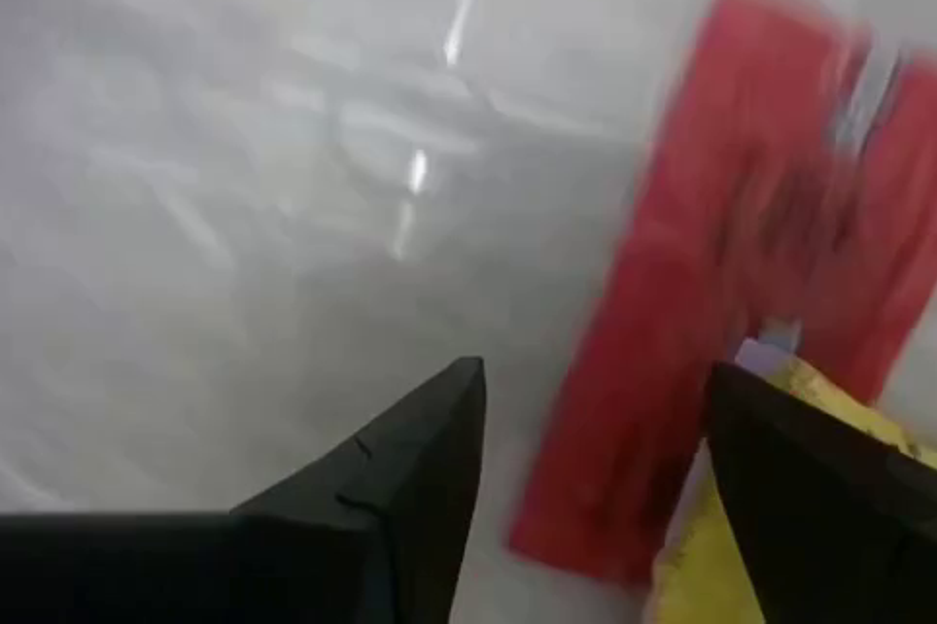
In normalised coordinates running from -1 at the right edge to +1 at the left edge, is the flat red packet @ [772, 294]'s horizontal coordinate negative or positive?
Negative
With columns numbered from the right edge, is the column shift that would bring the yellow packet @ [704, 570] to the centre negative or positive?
Positive
